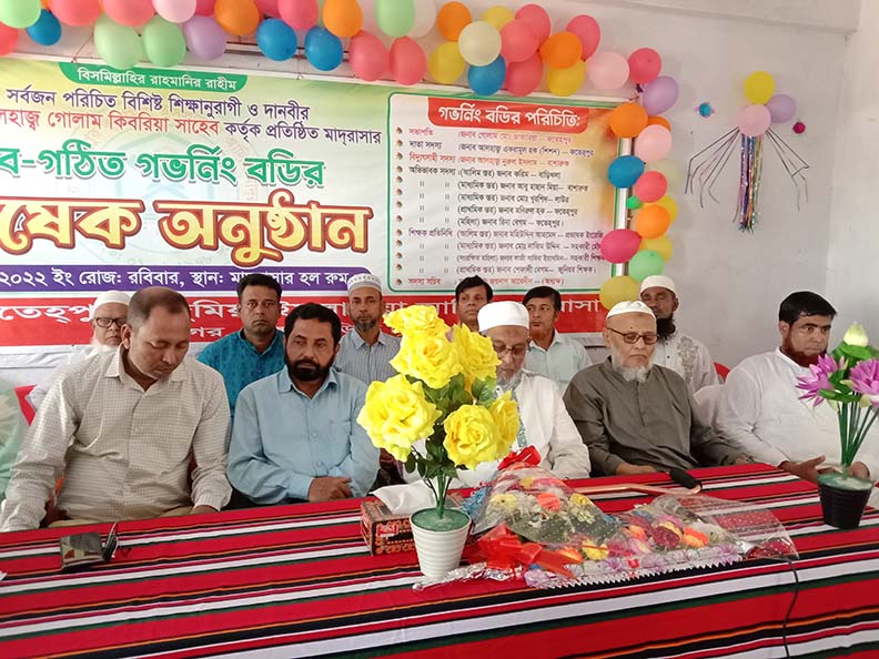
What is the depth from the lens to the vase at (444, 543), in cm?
138.0
